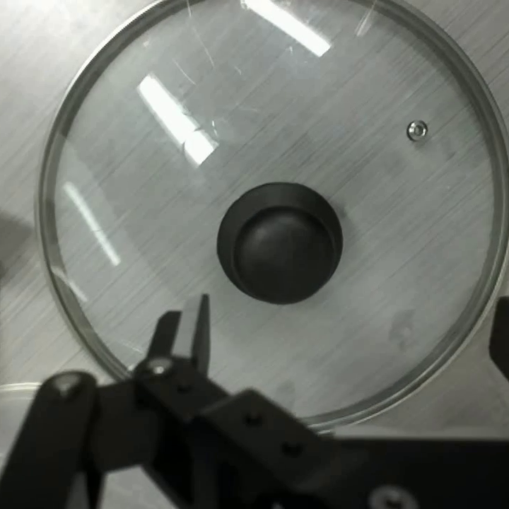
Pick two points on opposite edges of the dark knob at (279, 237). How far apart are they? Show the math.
True span ≈ 5.4 cm
Edges: (279, 182), (279, 303)
Span in the image = 303 - 182 = 121 px
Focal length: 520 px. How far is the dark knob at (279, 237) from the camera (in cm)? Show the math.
Distance from the camera = focal length * true span / span in the image = 520 * 5.4 / 121 = 23.2 cm
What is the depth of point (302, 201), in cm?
22.4
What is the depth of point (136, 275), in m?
0.287
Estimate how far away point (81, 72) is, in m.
0.253
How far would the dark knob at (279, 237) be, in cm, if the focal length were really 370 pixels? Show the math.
Distance from the camera = focal length * true span / span in the image = 370 * 5.4 / 121 = 16.5 cm
